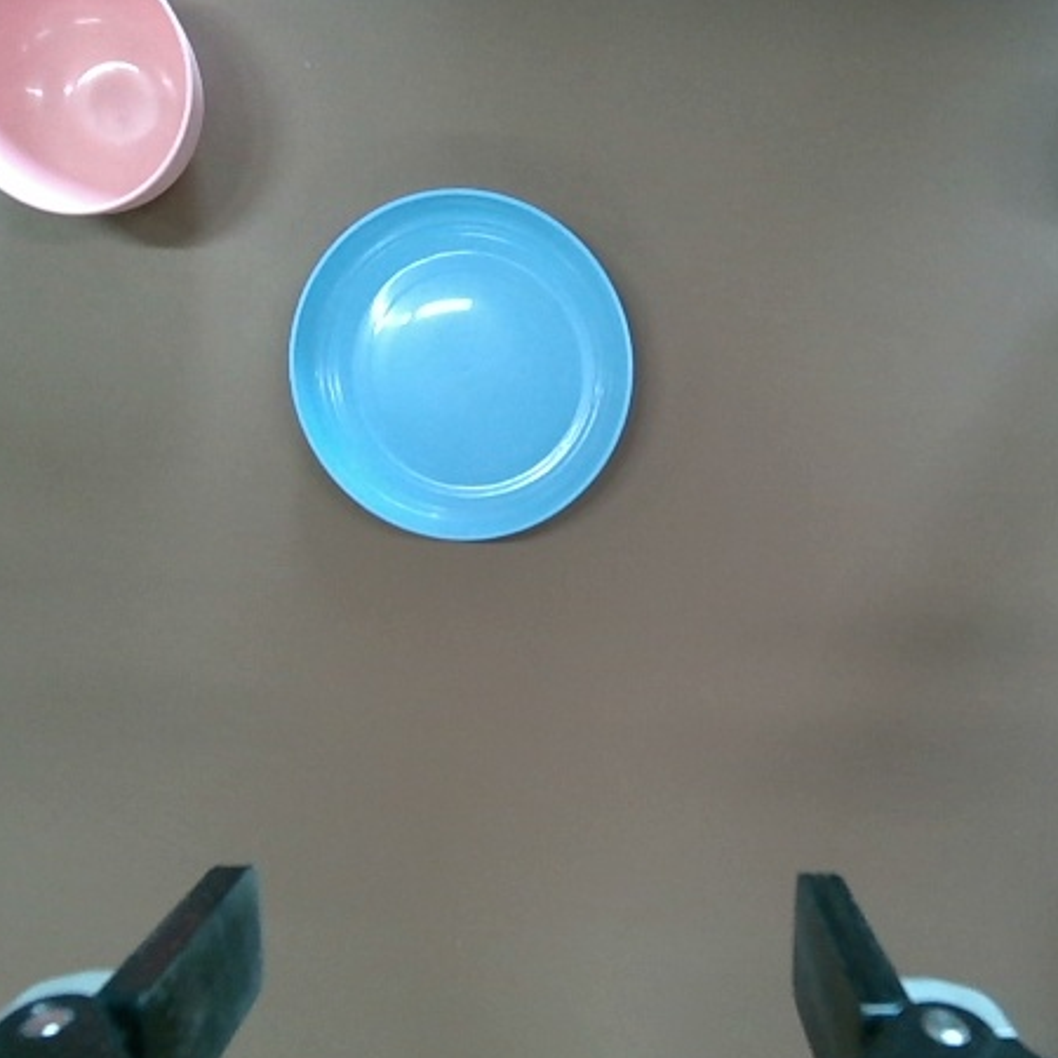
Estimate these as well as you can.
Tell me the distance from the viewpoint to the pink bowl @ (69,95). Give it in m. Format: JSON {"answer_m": 0.516}
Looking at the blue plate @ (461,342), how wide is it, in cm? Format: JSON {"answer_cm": 19.8}
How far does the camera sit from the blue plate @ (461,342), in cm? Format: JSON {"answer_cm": 53.9}
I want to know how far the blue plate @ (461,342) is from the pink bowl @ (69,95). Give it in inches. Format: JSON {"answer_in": 10.3}
